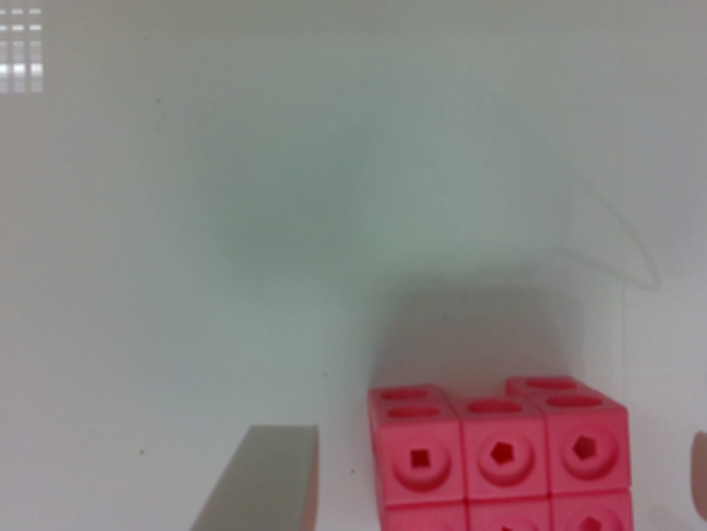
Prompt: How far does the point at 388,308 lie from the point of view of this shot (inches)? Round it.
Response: 58in

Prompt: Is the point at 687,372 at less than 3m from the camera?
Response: yes

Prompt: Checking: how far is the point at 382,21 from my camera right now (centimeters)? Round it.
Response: 147cm

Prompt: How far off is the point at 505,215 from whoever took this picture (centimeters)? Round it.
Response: 149cm

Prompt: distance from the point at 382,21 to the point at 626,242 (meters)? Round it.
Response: 0.69m

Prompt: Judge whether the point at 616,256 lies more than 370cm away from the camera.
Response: no

